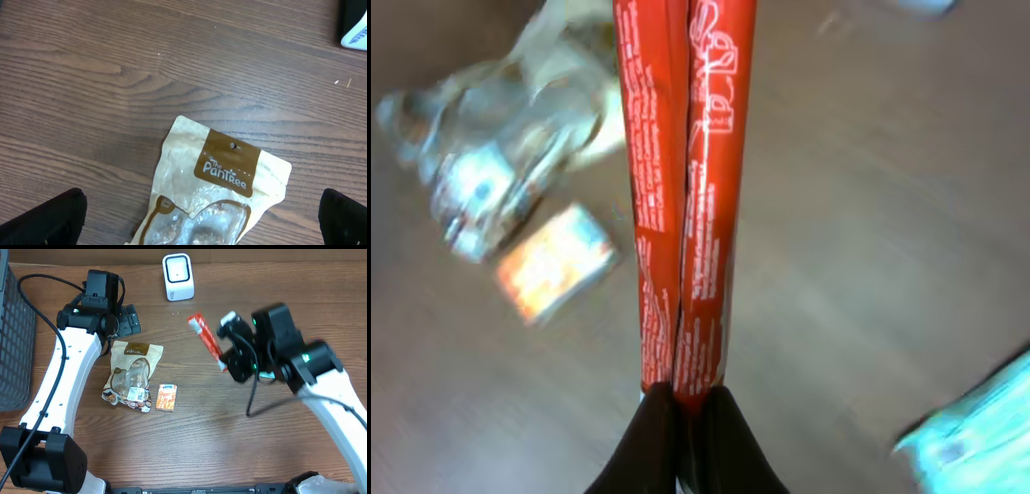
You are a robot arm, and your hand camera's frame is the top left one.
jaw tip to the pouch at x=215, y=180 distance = 15.4cm
